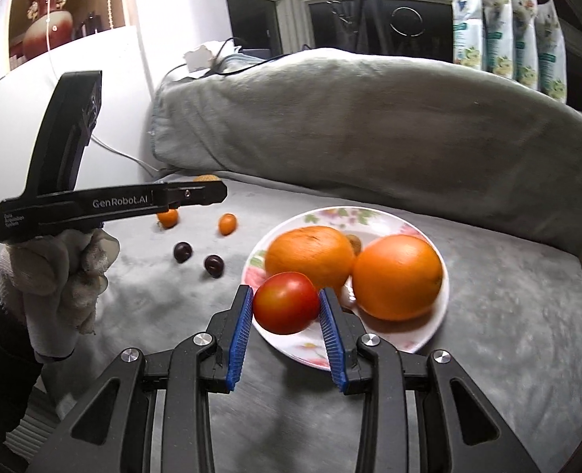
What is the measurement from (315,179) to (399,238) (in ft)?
0.699

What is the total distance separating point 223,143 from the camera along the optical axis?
1.309ft

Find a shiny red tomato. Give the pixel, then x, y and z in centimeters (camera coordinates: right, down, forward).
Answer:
(286, 308), at (-0.2, 3.4, 11.4)

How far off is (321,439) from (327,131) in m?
0.315

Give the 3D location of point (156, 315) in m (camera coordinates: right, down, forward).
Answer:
(-0.137, 0.082, 0.214)

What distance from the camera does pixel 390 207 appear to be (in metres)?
0.314

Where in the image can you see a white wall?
(16,139)

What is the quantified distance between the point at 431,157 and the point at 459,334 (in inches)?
7.75

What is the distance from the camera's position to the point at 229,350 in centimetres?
7.4

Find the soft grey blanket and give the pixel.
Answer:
(500, 337)

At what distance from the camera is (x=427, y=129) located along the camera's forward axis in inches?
8.93

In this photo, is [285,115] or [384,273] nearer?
[384,273]

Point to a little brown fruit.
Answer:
[355, 242]

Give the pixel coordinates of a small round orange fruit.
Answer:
(168, 218)

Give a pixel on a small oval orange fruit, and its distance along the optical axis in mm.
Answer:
(227, 224), 304 mm

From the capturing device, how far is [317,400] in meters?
0.142

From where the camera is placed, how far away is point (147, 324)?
8.04 inches

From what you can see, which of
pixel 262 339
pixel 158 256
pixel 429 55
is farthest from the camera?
pixel 429 55

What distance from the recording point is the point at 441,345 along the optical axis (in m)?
0.157

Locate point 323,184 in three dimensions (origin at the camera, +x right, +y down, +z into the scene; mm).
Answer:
(49, -77, 356)

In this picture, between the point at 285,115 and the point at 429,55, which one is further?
the point at 429,55

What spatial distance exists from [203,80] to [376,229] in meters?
0.375

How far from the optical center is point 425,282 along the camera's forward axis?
0.137m
